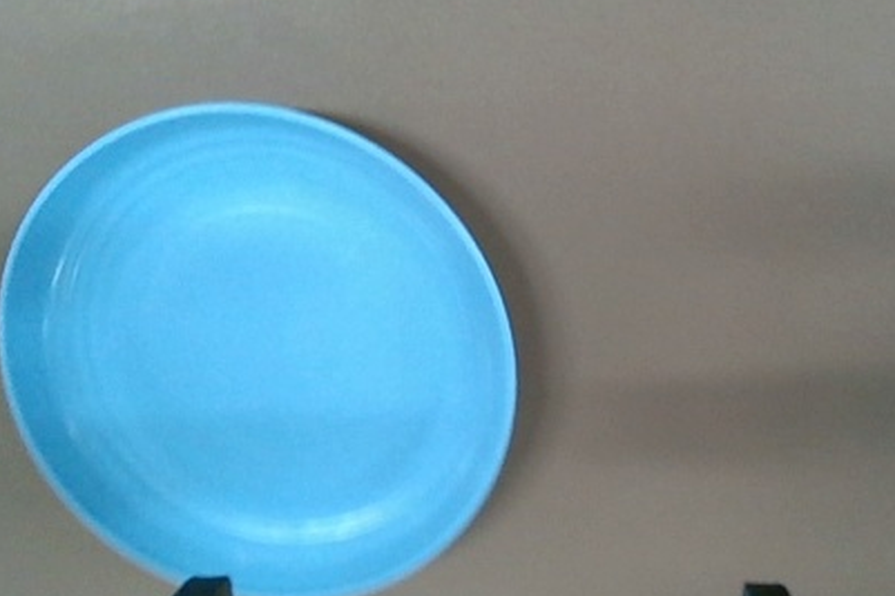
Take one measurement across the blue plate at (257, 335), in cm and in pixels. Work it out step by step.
True size: about 20.0 cm
Edge pixels: (4, 281), (509, 421)
Size in pixels = sqrt((509 - 4)^2 + (421 - 281)^2) = 524 px
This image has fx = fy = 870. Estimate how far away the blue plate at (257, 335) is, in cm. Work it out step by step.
Distance = focal length * true size / size in pixels = 870 * 20.0 / 524 = 33.2 cm
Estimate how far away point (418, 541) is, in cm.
34.6
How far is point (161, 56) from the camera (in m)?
0.322
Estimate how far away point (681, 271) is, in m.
0.333
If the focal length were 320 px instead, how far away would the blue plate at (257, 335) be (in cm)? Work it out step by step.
Distance = focal length * true size / size in pixels = 320 * 20.0 / 524 = 12.2 cm
